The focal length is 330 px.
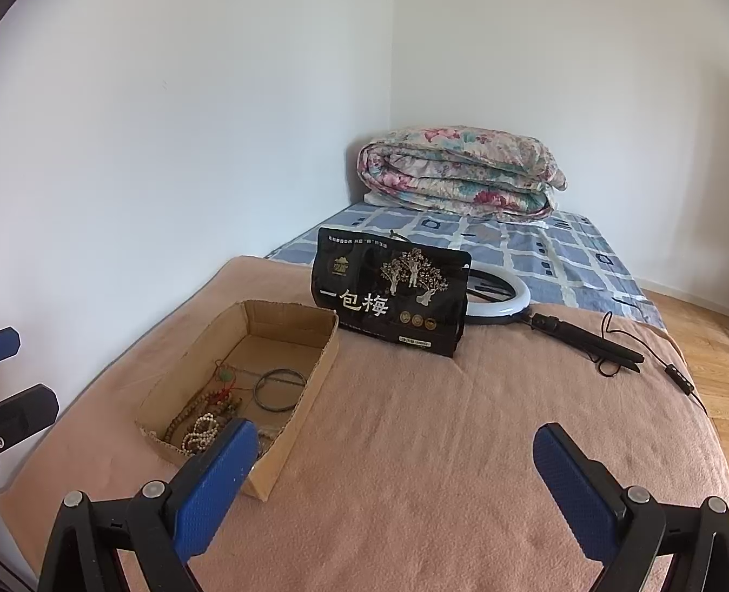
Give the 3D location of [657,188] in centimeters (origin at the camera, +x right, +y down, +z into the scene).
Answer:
(141.8, -57.9, 110.1)

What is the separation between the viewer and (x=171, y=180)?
20.53 inches

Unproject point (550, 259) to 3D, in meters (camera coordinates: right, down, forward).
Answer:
(0.511, -0.111, 0.818)

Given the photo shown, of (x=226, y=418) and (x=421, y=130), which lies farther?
(x=421, y=130)

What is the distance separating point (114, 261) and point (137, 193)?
0.121m

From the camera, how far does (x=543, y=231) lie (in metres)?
1.028

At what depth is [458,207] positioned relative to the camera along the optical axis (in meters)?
1.130

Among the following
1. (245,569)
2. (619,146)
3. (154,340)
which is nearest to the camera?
(245,569)

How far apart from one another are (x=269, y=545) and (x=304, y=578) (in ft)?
0.150

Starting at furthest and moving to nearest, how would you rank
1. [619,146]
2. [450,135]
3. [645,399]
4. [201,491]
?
1. [619,146]
2. [450,135]
3. [645,399]
4. [201,491]

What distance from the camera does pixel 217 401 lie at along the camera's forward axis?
37.3 centimetres

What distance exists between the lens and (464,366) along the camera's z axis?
0.437m

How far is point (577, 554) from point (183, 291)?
745 mm

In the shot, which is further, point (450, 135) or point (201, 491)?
point (450, 135)

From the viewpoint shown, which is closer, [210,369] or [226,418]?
[226,418]

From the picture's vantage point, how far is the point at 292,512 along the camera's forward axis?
260mm

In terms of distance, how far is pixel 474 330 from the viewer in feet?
1.683

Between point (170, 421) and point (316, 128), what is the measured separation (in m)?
0.904

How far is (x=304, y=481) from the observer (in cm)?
29.0

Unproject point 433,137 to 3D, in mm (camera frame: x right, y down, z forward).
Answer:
(228, -553, 1038)

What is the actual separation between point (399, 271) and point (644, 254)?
1.633 metres

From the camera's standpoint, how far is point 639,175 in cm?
112.4

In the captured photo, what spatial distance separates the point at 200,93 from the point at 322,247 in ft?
1.403
